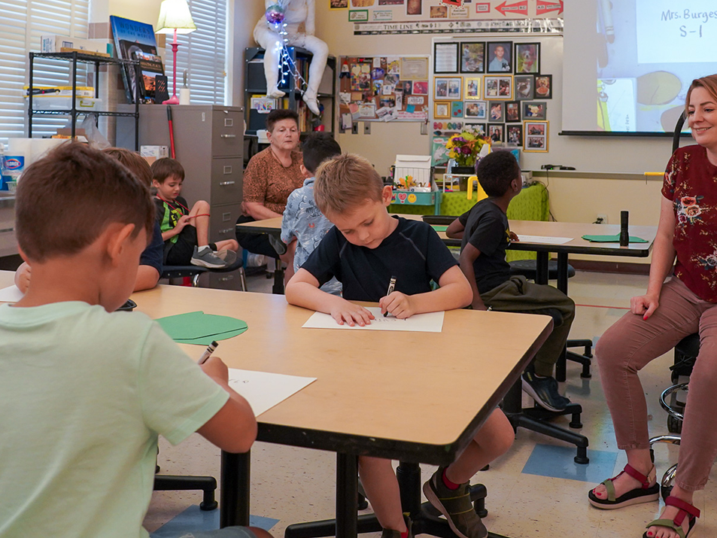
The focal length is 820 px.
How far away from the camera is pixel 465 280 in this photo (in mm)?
1912

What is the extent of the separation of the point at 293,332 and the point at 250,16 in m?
5.72

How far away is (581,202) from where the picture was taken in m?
6.52

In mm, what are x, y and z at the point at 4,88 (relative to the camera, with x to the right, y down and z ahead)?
(-1910, -975, 4533)

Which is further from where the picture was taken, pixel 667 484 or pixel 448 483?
pixel 667 484

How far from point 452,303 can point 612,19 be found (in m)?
5.14

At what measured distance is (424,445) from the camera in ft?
3.25

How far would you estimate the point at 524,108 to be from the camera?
21.8 feet

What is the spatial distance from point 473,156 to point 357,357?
4.16 metres

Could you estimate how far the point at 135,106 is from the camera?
16.9 ft

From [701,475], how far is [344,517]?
1.11 m

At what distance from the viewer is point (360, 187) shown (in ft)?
6.19

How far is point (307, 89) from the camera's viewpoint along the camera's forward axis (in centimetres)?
677

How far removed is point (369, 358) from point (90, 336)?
2.02 ft

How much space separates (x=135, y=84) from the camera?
205 inches

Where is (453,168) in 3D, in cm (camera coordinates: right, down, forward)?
(65, -69, 563)

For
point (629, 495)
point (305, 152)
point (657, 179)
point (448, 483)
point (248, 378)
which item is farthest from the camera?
point (657, 179)

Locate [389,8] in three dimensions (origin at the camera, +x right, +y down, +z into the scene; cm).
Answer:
(26, -221, 698)

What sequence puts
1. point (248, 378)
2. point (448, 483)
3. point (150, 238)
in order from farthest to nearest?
point (448, 483), point (248, 378), point (150, 238)

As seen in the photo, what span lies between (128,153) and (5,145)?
2.37 meters

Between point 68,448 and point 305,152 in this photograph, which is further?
point 305,152

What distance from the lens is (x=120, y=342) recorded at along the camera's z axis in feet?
2.90

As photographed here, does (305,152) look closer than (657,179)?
Yes
